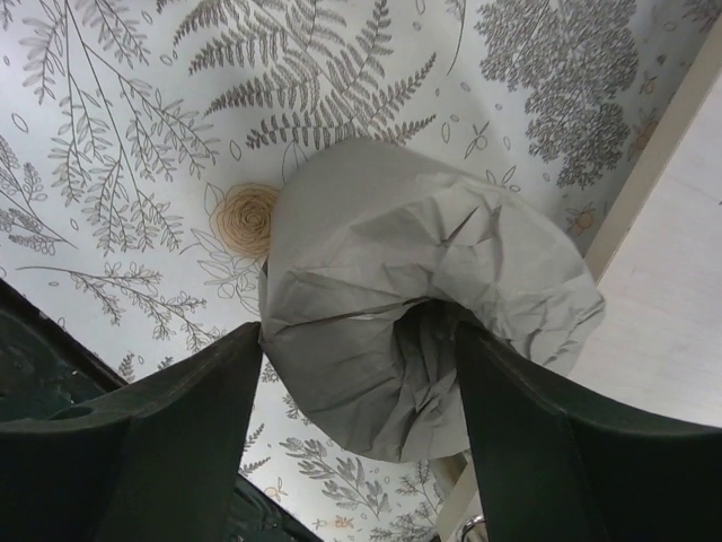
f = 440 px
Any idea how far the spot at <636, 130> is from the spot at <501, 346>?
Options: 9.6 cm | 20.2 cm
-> 20.2 cm
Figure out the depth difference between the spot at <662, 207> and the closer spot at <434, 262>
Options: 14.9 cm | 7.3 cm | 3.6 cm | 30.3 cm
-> 7.3 cm
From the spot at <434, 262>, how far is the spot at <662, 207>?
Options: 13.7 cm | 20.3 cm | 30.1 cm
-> 13.7 cm
